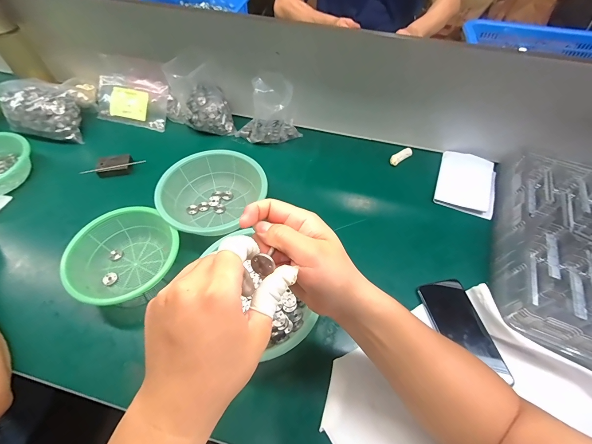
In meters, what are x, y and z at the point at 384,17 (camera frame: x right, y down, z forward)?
(0.339, -0.780, 1.080)

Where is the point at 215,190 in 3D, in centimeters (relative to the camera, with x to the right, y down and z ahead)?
(-16.4, -6.3, 58.4)

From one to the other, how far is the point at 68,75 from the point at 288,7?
2.385 feet

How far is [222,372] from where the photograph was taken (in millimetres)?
189

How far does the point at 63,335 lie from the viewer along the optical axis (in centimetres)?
42.3

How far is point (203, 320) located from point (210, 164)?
0.441 m

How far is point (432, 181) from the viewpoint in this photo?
23.76 inches

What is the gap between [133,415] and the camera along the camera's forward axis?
0.193m

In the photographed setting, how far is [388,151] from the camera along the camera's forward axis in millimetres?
643

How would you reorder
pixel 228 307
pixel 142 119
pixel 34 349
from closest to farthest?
pixel 228 307 < pixel 34 349 < pixel 142 119

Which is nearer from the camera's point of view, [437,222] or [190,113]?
[437,222]

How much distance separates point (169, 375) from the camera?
185mm

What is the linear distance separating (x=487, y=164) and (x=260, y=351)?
636 millimetres

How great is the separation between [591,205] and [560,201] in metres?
0.053

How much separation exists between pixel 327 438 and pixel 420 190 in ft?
1.513

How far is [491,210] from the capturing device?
0.552m

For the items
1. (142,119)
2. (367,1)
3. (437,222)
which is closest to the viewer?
(437,222)

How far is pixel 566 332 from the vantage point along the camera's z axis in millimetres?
371

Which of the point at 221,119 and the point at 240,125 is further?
the point at 240,125

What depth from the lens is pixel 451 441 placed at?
0.289 meters

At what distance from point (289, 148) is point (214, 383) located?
0.551 meters

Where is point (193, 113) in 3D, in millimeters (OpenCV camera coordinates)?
(-227, -242, 638)

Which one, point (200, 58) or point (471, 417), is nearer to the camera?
point (471, 417)
